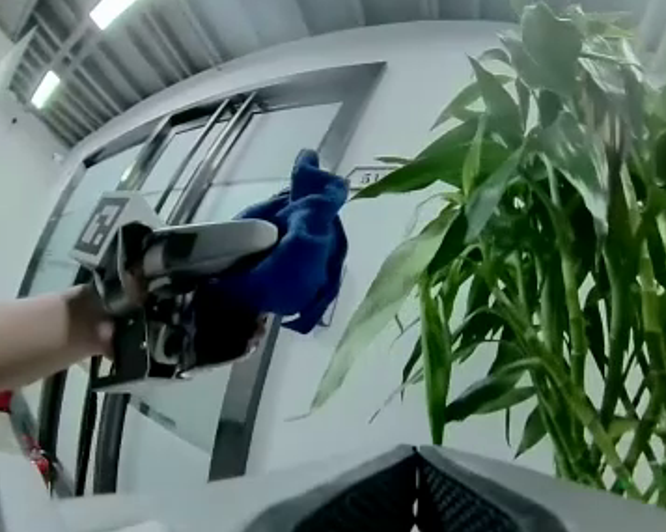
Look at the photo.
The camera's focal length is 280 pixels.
depth of the cloth at (297, 260): 0.197 metres.
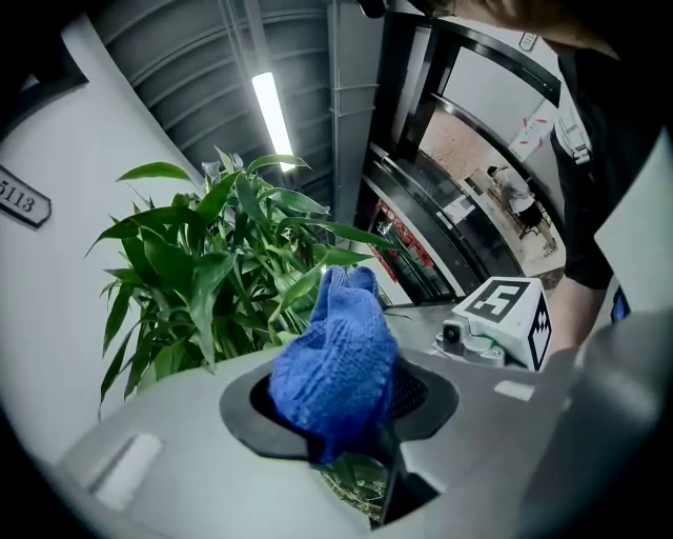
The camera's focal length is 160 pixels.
depth of point (431, 257): 2.719 metres.
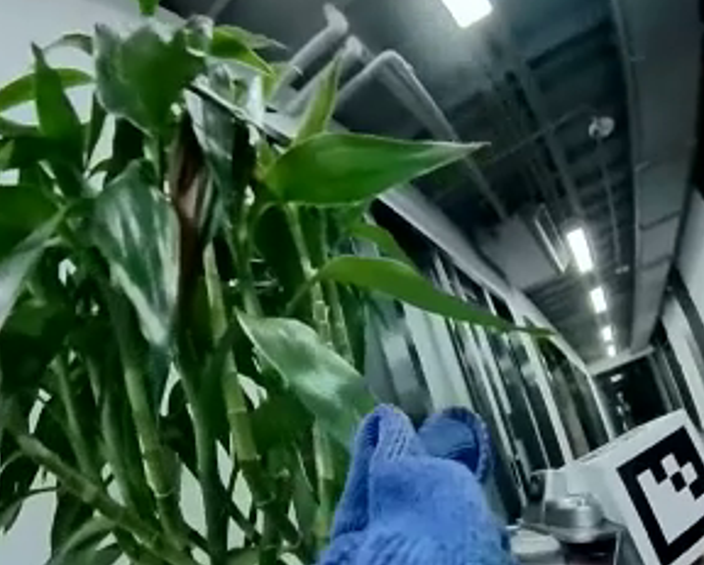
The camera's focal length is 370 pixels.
depth of point (314, 106): 0.385 metres.
